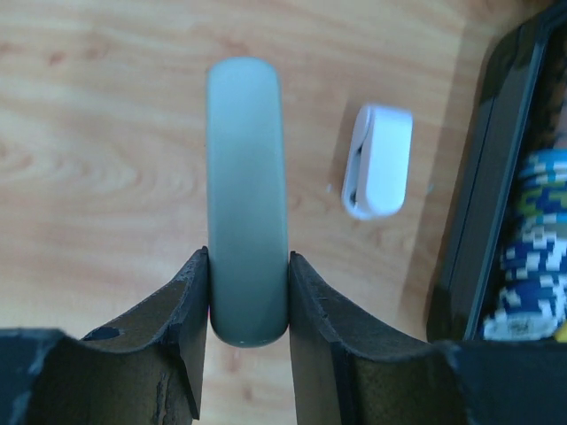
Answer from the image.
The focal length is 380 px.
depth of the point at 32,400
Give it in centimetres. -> 3.1 cm
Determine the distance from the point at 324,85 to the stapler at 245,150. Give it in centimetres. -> 13.4 cm
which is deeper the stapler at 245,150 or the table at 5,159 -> The table
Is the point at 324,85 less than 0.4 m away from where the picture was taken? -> Yes
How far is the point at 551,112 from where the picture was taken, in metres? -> 0.210 m
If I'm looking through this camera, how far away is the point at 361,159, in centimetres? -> 21.7 cm
